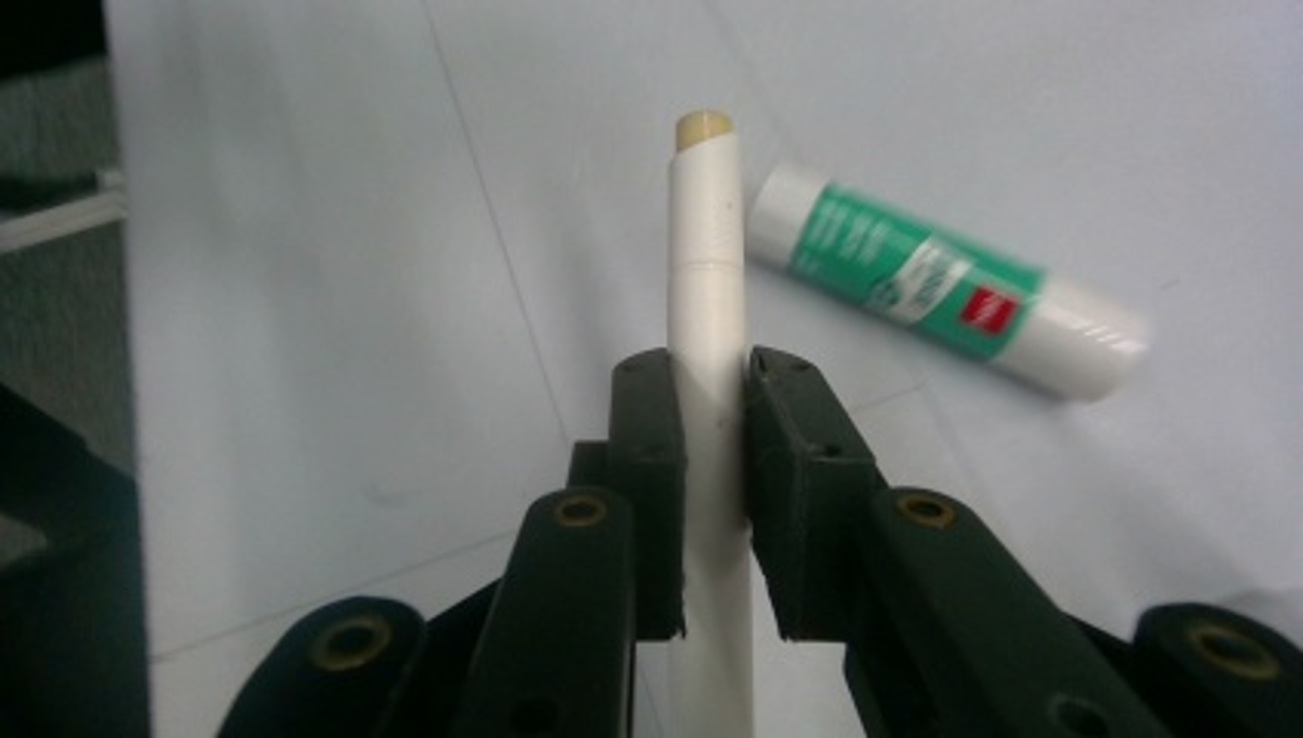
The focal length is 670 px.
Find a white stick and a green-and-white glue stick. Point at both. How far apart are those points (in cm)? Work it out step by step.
White stick: pixel (708, 302), depth ≈ 10.4 cm
Green-and-white glue stick: pixel (975, 299), depth ≈ 15.8 cm
Difference across the image ≈ 6.9 cm
Depth difference = 15.8 − 10.4 = 5.4 cm
Straight-line distance = √(difference across the image² + depth difference²) = √(6.9² + 5.4²) = 8.8 cm
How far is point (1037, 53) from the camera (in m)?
0.219
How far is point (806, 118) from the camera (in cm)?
21.0
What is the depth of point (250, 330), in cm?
18.6
